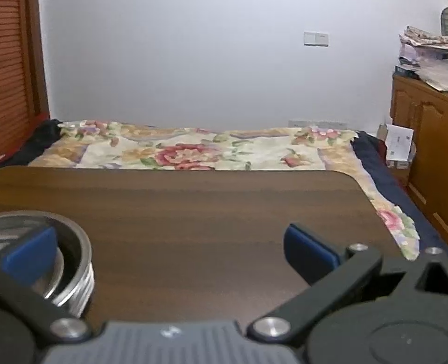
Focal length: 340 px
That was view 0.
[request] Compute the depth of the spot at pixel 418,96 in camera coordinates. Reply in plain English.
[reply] The camera sees the spot at pixel 418,96 at a depth of 70in.
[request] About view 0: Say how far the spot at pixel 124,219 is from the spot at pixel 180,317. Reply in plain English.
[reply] The straight-line distance between the spot at pixel 124,219 and the spot at pixel 180,317 is 8in.
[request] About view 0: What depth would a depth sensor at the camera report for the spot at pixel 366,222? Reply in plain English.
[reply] The spot at pixel 366,222 appears at a camera distance of 17in.
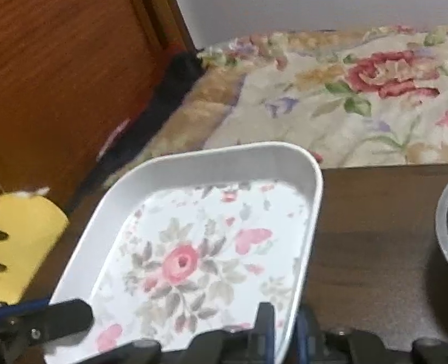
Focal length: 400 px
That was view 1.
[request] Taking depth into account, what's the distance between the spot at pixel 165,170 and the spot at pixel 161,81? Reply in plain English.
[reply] As the crow flies, the spot at pixel 165,170 to the spot at pixel 161,81 is 42in.
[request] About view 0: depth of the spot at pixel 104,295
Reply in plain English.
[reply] Looking through the camera, the spot at pixel 104,295 is about 13in away.
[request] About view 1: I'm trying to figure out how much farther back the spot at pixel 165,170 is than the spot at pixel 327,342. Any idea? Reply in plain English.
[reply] How much farther the spot at pixel 165,170 is than the spot at pixel 327,342 from the camera: 5in.
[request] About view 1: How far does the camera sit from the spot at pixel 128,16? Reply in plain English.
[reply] The estimated depth of the spot at pixel 128,16 from the camera is 46in.
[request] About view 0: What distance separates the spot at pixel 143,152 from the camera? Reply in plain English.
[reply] In camera coordinates, the spot at pixel 143,152 has a depth of 55in.
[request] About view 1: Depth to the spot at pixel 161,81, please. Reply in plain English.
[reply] The camera is separated from the spot at pixel 161,81 by 48in.
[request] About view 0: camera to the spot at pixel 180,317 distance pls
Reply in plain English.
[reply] The spot at pixel 180,317 appears at a camera distance of 12in.
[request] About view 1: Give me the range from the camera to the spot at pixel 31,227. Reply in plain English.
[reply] The spot at pixel 31,227 has a depth from the camera of 27in.
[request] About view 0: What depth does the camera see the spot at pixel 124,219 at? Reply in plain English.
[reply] From the lens, the spot at pixel 124,219 is about 18in away.
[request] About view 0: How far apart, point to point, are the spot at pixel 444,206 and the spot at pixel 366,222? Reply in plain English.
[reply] The distance from the spot at pixel 444,206 to the spot at pixel 366,222 is 56in.
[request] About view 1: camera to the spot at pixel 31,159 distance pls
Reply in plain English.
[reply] Relative to the camera, the spot at pixel 31,159 sits at a depth of 35in.
